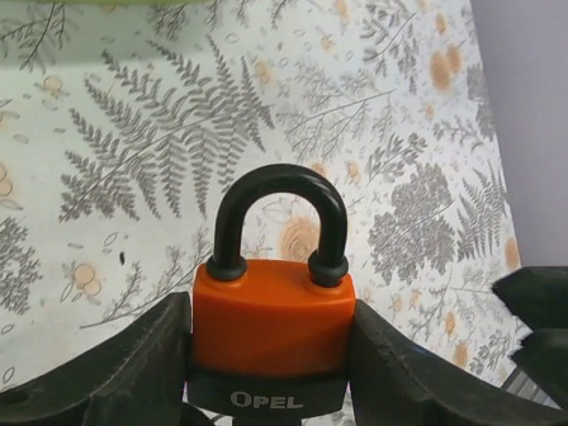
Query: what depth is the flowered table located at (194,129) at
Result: about 28.9 cm
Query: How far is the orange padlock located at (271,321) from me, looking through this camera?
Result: about 12.1 cm
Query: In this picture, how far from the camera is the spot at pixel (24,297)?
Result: about 21.2 cm
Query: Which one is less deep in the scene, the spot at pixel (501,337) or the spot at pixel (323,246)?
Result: the spot at pixel (323,246)
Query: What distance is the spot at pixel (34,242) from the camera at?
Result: about 21.8 cm
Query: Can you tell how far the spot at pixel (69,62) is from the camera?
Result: about 24.1 cm
